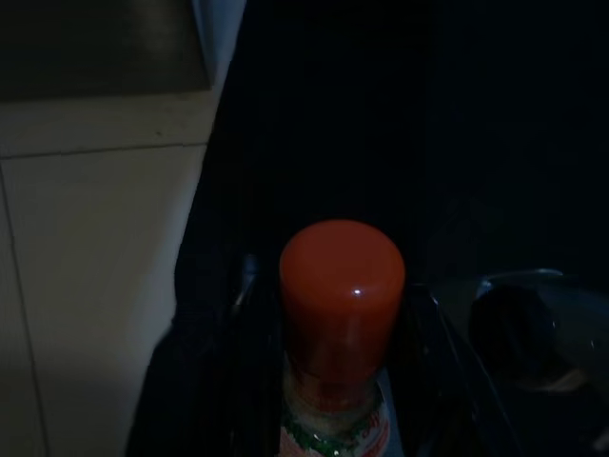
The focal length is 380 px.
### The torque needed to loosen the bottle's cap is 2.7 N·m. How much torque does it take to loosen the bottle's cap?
2.7 N·m

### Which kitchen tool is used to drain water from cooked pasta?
A colander

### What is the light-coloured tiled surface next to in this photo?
The tiled surface is next to a large, very dark area.

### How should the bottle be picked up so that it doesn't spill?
Grip it firmly and keep it upright.

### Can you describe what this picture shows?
A dimly lit view from above shows a bottle with a rounded red cap in front of a dark area, with pale tiles on the left.

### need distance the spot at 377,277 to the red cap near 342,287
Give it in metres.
0.007 m

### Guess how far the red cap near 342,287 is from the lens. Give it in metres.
0.069 m

